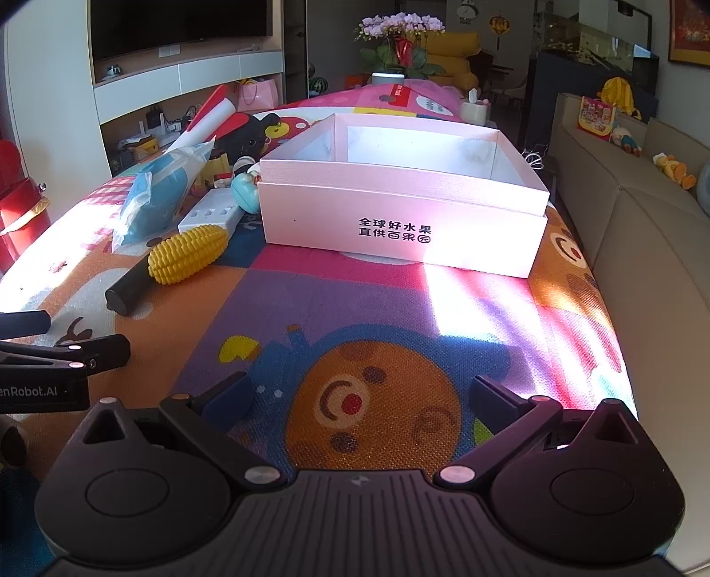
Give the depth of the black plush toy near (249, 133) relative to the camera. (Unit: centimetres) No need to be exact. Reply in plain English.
Along the camera's viewing axis, the black plush toy near (249, 133) is 36 centimetres out.
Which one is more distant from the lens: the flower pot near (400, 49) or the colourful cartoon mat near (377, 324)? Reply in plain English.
Ranking the flower pot near (400, 49) and the colourful cartoon mat near (377, 324) by depth, the farther comes out as the flower pot.
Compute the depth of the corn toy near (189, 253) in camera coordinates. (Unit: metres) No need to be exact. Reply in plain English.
In this image, the depth of the corn toy near (189, 253) is roughly 0.20 metres.
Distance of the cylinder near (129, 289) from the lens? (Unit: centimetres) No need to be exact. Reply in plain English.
From the lens, the cylinder near (129, 289) is about 19 centimetres away.
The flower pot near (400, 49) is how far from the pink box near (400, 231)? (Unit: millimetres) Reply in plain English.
A straight line from the pink box near (400, 231) to the flower pot near (400, 49) would be 1396 millimetres long.
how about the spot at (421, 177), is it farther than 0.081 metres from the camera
yes
